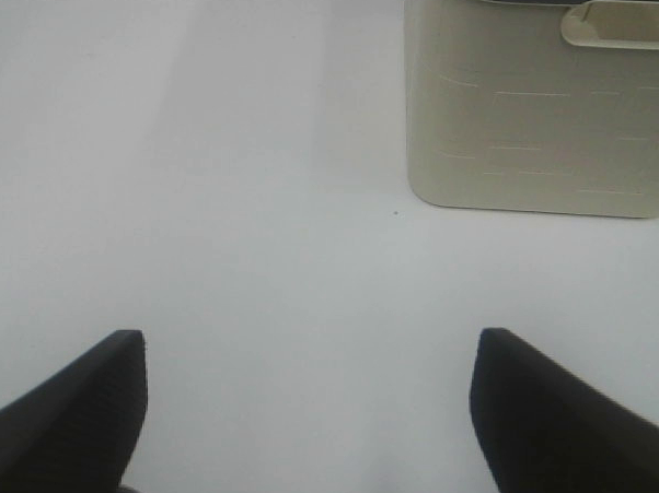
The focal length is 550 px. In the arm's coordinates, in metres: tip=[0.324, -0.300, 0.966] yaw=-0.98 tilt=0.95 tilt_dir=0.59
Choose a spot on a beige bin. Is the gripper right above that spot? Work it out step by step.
Beige bin: pixel (533, 105)
Spot straight below the gripper: below the image
Error right in the image ≈ 0.152 m
Error up in the image ≈ 0.225 m
Image right, in the arm's axes = (cos(yaw), sin(yaw)) = (cos(-0.98), sin(-0.98)) = (0.557, -0.830)
Image up, in the arm's axes = (-sin(yaw), cos(yaw)) = (0.830, 0.557)
Move = error right × image right + error up × image up = 0.152 × (0.557, -0.830) + 0.225 × (0.830, 0.557) = (0.271, -0.001) m
Goal = tip + move = (0.324, -0.300) + (0.271, -0.001) = (0.595, -0.301) m
Distance to move = √(0.271² + (-0.001)²) = 0.271 m
Lined up (within 0.02 m)? 0.271 ≥ 0.02, so no
